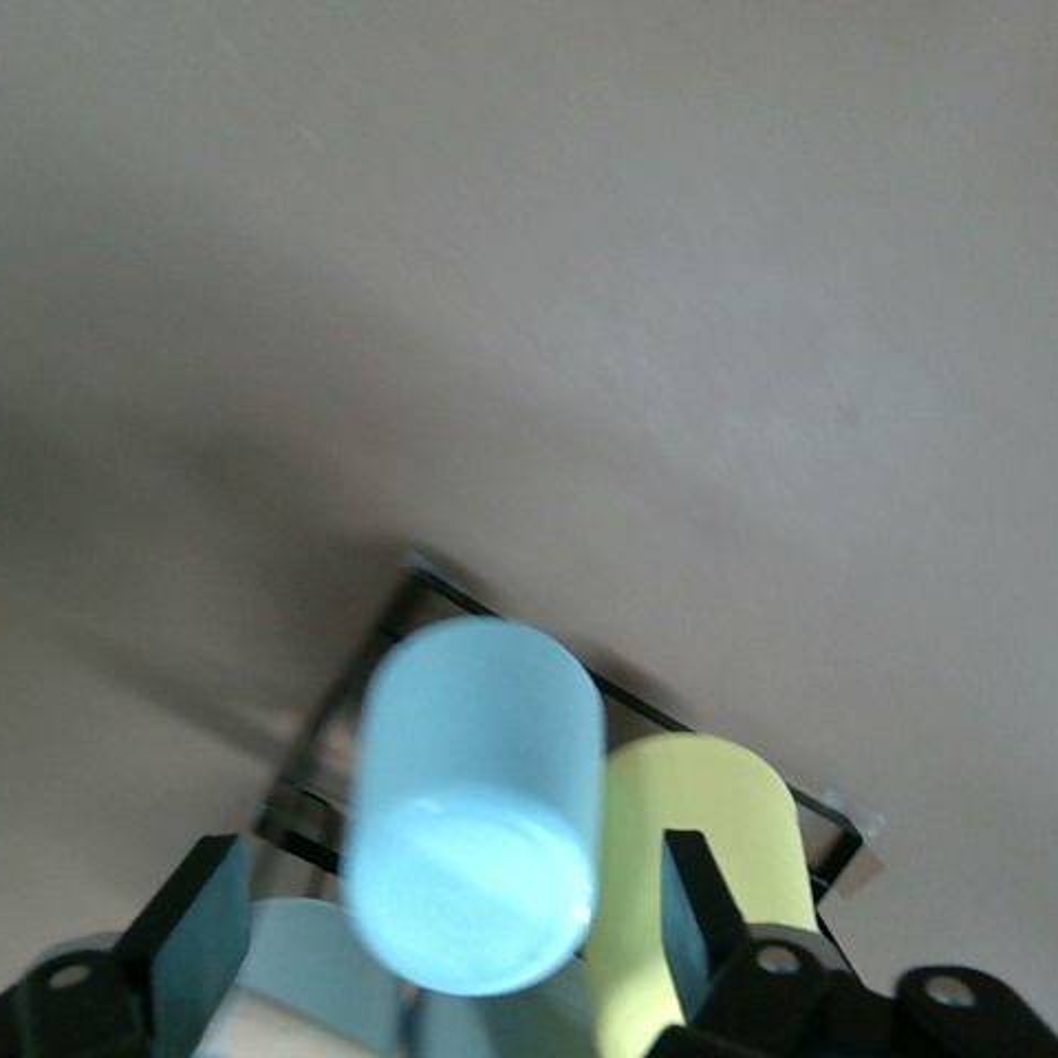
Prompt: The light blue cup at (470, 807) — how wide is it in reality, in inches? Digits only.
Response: 2.4

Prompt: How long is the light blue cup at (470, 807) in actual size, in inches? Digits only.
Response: 3.9

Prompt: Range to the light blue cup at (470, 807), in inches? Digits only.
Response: 7.6

